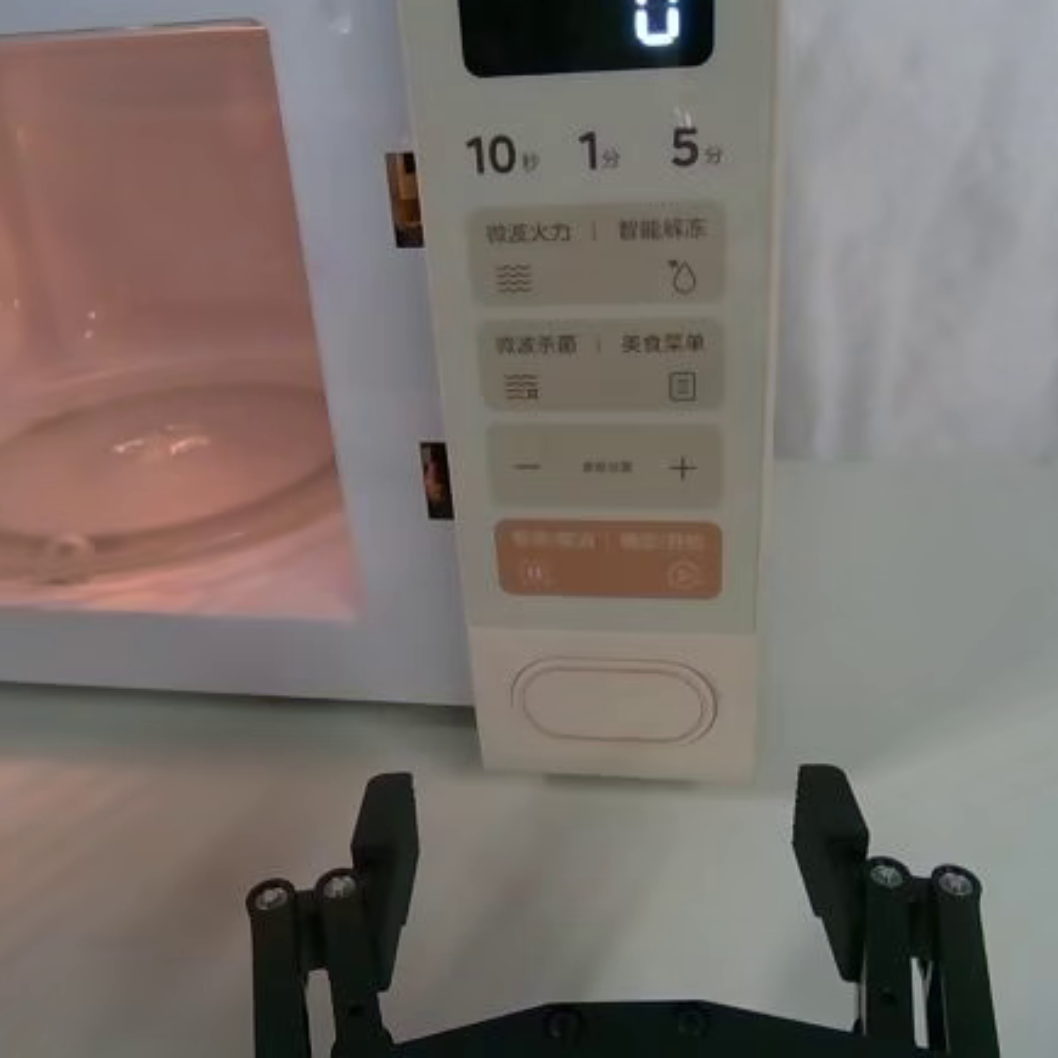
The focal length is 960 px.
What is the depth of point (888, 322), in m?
0.536
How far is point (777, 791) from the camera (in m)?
0.290
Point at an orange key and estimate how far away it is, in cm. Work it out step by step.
Position in the image: (609, 560)
Edges: (496, 557), (720, 561)
Size in pixels = √((720 - 496)² + (561 - 557)²) = 224 px
Actual size ≈ 5.8 cm
Depth = focal length × actual size / size in pixels = 960 × 5.8 / 224 = 24.9 cm
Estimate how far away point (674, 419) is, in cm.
22.9
